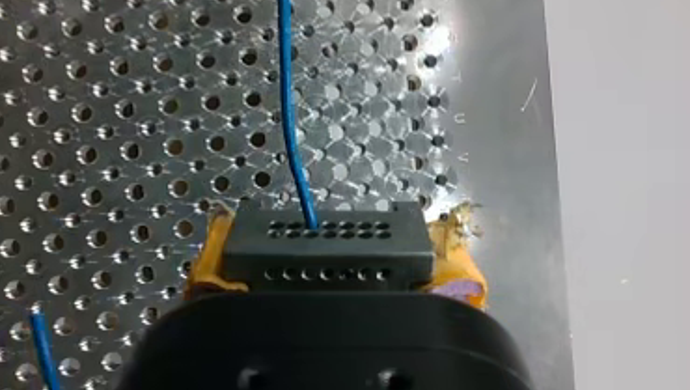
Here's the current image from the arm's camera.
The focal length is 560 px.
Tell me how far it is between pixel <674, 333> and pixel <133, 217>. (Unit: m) Around 0.295 m, point to point.
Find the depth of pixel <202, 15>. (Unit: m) About 0.268 m.
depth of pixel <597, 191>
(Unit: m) Roughly 0.304 m.
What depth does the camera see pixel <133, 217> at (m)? Close to 0.265 m.
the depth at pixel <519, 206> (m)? The depth is 0.291 m.
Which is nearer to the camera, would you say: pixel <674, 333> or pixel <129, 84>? That would be pixel <129, 84>.
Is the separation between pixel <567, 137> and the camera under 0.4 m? Yep.
